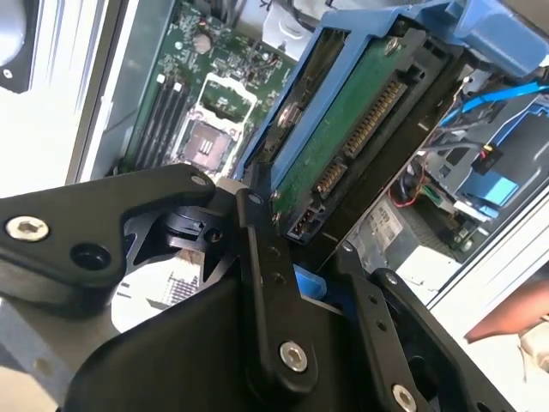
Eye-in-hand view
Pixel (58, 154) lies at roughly 48.8 centimeters from the camera.
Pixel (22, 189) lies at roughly 50.9 centimeters from the camera.
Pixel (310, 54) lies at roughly 17.0 centimeters from the camera.
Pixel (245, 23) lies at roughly 40.3 centimeters from the camera.
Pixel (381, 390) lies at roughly 6.9 centimeters from the camera.
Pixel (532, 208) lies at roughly 33.8 centimeters from the camera.
